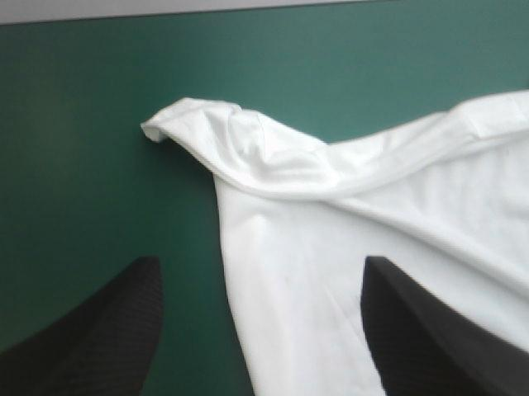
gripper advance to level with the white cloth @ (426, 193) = 20.3 centimeters
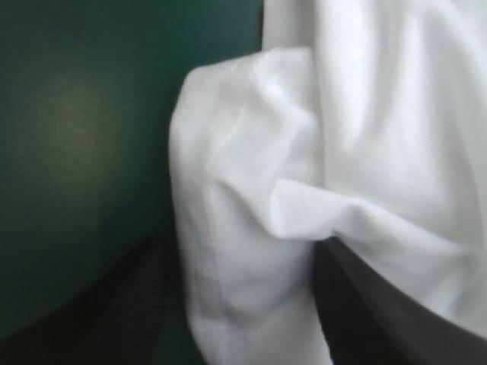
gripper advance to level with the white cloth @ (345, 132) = 1.0 centimeters
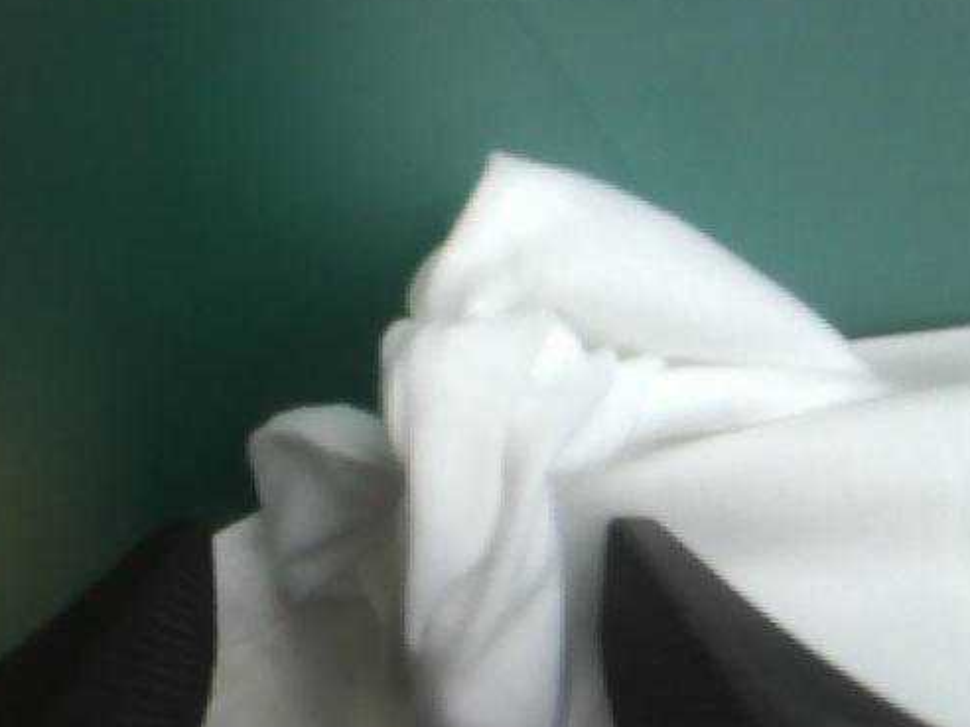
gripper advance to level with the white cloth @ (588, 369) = 0.6 centimeters
